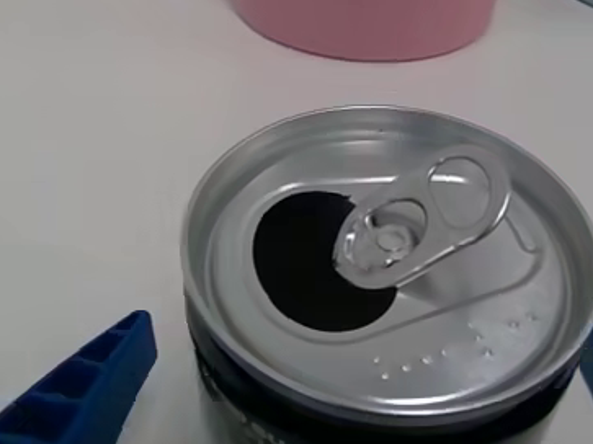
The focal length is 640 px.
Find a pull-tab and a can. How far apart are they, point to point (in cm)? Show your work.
Pull-tab: pixel (402, 229), depth ≈ 8.7 cm
Can: pixel (378, 348), depth ≈ 7.1 cm
Offset across the image ≈ 1.2 cm
Depth offset = 8.7 - 7.1 = 1.6 cm
Total distance = √(offset across the image² + depth offset²) = √(1.2² + 1.6²) = 2.0 cm
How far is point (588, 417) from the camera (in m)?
0.172
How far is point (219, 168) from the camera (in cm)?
8.9
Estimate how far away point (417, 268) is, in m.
0.082
